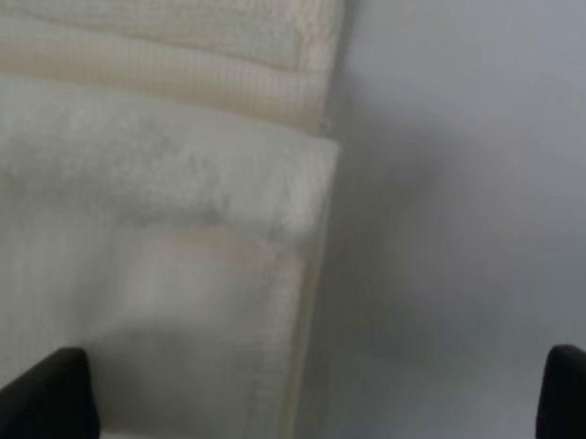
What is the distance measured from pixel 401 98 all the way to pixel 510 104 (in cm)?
2.4

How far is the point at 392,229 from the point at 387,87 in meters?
0.034

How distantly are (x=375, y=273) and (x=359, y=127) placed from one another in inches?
1.48

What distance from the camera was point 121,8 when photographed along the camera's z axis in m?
0.121

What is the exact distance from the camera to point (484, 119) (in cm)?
13.0

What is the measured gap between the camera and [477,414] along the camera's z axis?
0.530ft

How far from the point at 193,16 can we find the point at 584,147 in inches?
3.59

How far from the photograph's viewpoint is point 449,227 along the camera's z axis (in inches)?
5.50

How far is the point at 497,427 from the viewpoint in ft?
0.535

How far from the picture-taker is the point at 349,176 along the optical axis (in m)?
0.135

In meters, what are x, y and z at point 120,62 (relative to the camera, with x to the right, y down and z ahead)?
(-0.036, -0.033, 0.122)

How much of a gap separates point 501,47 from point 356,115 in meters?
0.033

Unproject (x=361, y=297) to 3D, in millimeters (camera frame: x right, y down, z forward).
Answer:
(17, 20, 147)

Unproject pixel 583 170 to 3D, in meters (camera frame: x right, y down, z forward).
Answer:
(0.067, -0.011, 0.134)

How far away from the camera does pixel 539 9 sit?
12.1cm

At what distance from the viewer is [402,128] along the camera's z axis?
13.1cm

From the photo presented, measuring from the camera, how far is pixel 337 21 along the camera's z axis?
0.121m

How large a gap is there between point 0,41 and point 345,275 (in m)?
0.092
